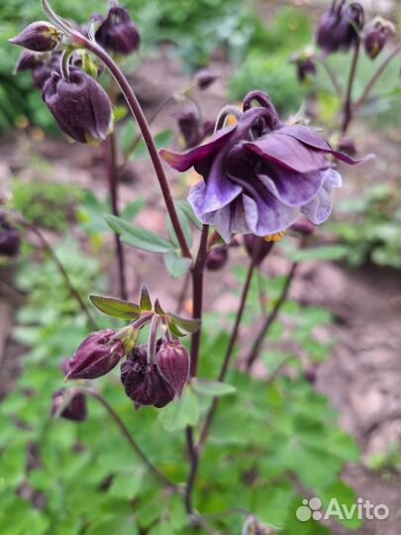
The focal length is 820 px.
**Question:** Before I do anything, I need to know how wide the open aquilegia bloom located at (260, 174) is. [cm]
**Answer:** about 4.7 centimetres

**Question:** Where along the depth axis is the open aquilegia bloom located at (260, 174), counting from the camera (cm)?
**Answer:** about 21.5 centimetres

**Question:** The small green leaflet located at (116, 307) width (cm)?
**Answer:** about 0.5 centimetres

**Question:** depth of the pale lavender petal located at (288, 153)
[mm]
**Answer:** about 212 millimetres

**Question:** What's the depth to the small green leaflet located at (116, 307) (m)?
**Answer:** about 0.246 metres

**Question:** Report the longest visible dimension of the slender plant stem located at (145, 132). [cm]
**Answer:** about 7.3 centimetres

